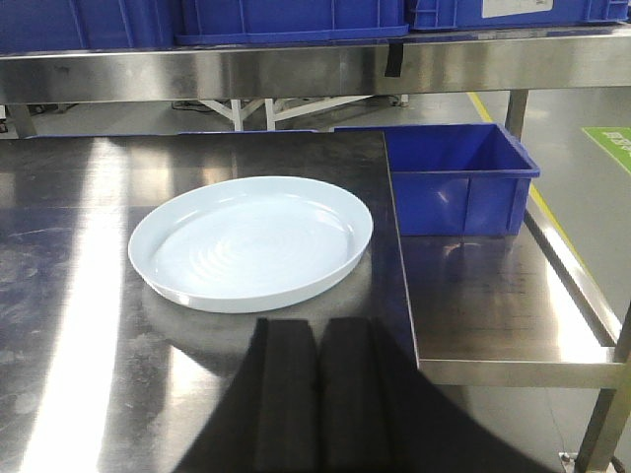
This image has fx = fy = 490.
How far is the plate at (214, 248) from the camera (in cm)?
35.3
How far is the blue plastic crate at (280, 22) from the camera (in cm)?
73.3
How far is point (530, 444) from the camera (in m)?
1.078
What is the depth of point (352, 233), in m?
0.387
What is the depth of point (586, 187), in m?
1.812
